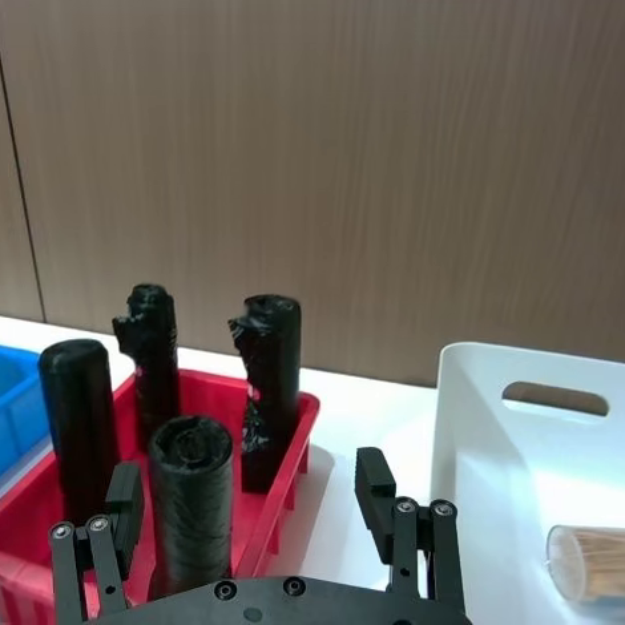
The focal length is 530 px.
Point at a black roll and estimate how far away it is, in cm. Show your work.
Position in the image: (72, 366)
Opposite edges: (53, 436), (114, 426)
Size in the image = sqrt((114 - 53)^2 + (436 - 426)^2) = 62 px
Physical size: about 4.0 cm
Distance from the camera = focal length * physical size / size in the image = 530 * 4.0 / 62 = 34.2 cm
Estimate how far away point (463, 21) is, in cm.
45.2
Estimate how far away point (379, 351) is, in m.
0.601
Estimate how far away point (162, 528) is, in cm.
25.6
